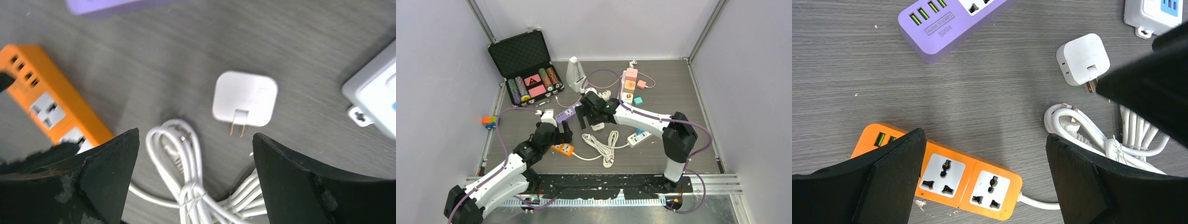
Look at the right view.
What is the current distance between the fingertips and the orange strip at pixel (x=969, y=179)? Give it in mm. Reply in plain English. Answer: Roughly 66 mm.
